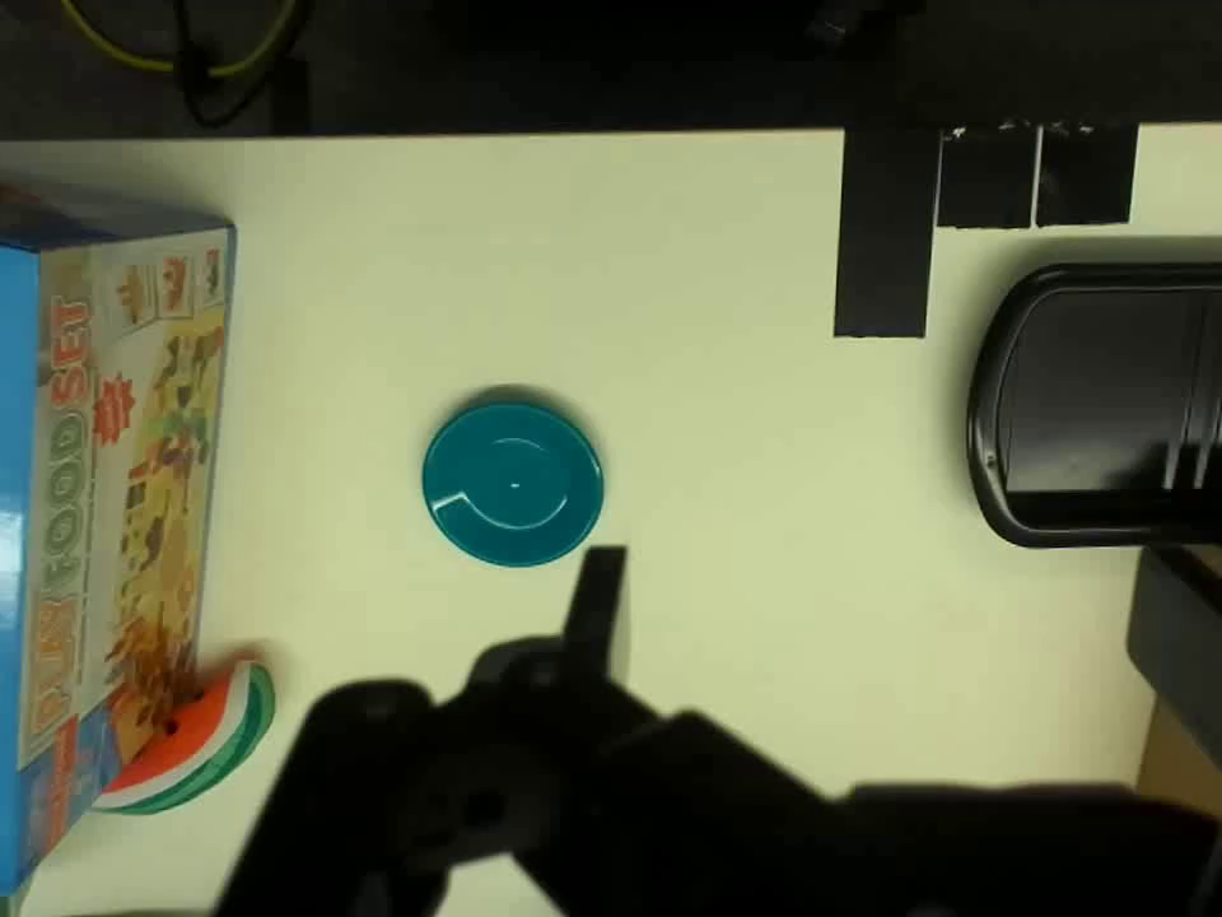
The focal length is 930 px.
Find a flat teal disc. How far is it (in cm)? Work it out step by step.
Location: (517, 476)
Edges: (452, 542), (575, 420)
Size in pixels = sqrt((575 - 452)^2 + (542 - 420)^2) = 173 px
Real size ≈ 9.9 cm
Depth = focal length * real size / size in pixels = 930 * 9.9 / 173 = 53.2 cm
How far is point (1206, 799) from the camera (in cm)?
52.5
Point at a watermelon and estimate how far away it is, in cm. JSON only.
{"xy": [200, 730], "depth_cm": 52.3}
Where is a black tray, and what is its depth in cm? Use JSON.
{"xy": [1214, 400], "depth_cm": 51.5}
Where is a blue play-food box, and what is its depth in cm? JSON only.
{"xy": [43, 485], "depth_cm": 36.1}
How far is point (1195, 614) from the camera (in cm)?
13.9
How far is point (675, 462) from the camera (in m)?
0.524
